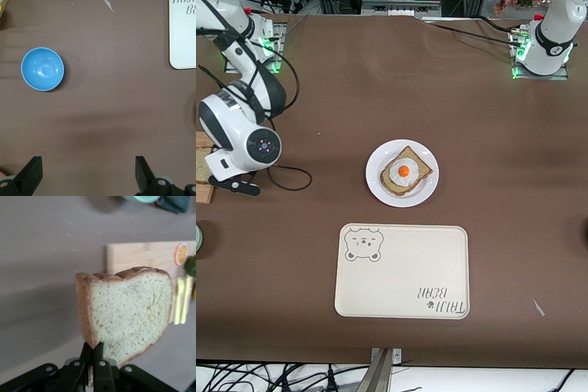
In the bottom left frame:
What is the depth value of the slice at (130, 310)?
16.8 cm
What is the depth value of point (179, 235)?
41.1 cm
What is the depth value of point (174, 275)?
41.8 cm
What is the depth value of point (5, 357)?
24.3 cm
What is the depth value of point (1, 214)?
19.7 cm
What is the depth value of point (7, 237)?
20.6 cm
